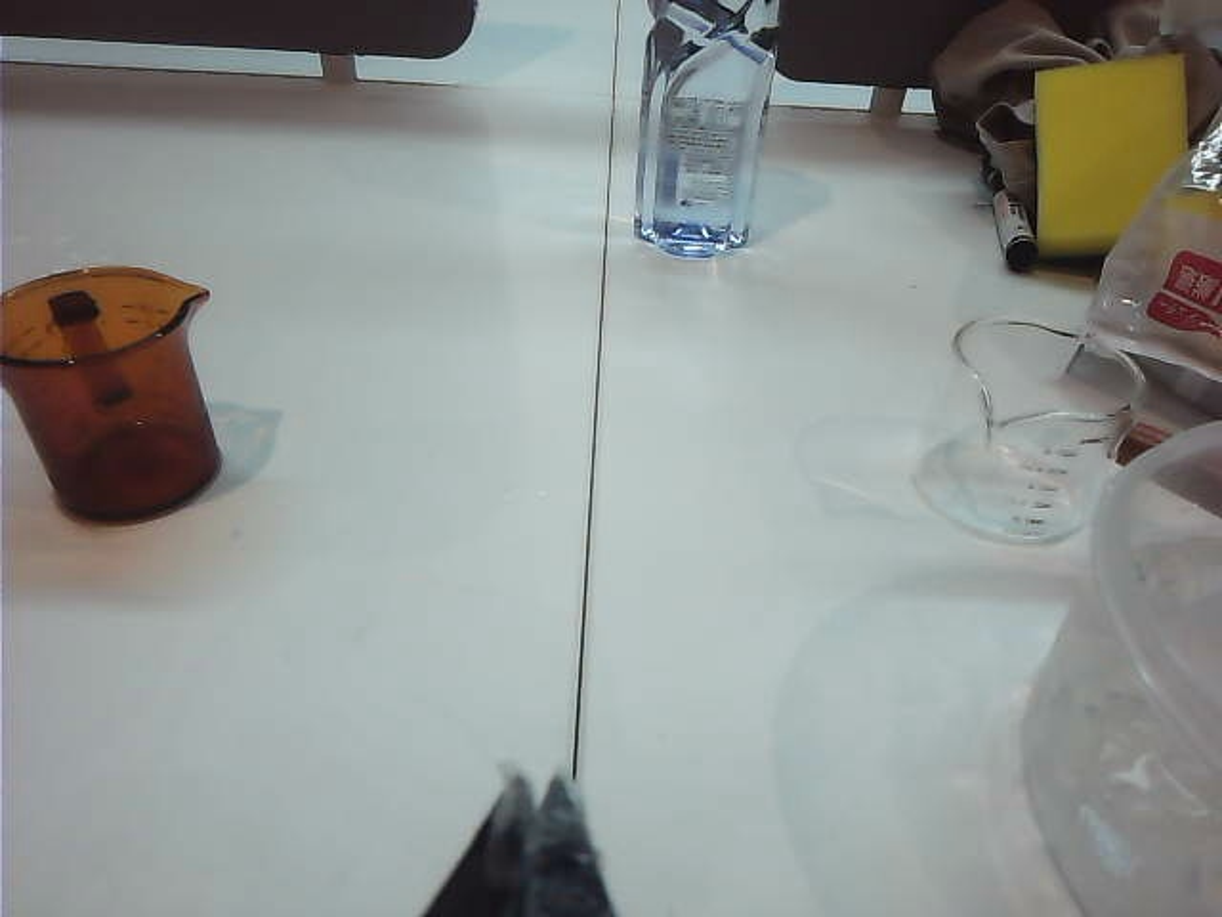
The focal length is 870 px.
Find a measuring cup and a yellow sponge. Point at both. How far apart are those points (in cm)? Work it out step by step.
Measuring cup: pixel (96, 358), depth ≈ 24.2 cm
Yellow sponge: pixel (1110, 119), depth ≈ 44.2 cm
Gap in the image plane ≈ 41.8 cm
Depth gap = 44.2 − 24.2 = 20.0 cm
Straight-line distance = √(gap in the image plane² + depth gap²) = √(41.8² + 20.0²) = 46.3 cm
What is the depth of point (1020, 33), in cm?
54.3
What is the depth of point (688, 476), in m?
0.311
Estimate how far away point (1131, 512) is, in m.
0.202
